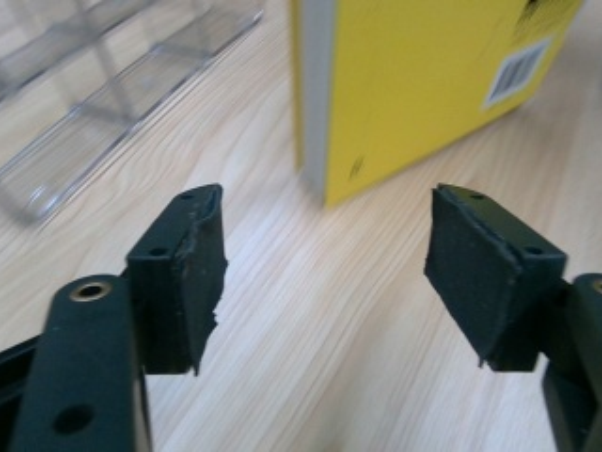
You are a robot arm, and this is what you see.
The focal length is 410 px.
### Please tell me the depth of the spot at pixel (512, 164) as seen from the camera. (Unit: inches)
8.5

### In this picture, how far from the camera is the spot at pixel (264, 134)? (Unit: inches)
9.3

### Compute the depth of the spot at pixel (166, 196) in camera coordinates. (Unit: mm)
205

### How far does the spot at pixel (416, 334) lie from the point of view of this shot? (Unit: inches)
6.3

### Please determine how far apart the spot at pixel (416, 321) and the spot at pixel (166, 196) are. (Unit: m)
0.132

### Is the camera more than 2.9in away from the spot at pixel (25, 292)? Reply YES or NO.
YES

